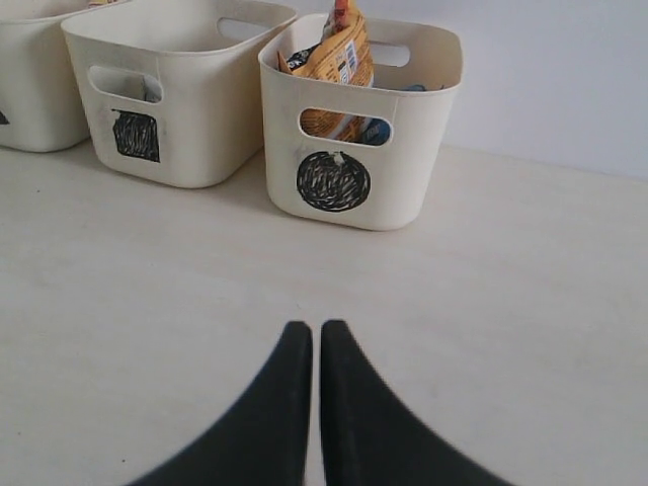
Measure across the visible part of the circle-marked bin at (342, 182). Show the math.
Actual size ≈ 15.9 cm
Edges: (264, 110), (444, 133)
Apparent size = sqrt((444 - 264)^2 + (133 - 110)^2) = 181 px
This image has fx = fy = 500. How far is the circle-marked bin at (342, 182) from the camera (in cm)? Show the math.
Distance = focal length * actual size / apparent size = 500 * 15.9 / 181 = 43.9 cm
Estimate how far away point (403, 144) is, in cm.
41.8
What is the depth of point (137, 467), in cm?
27.7
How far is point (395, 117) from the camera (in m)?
0.402
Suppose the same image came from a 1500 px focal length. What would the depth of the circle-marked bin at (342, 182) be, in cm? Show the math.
Distance = focal length * actual size / apparent size = 1500 * 15.9 / 181 = 131.8 cm
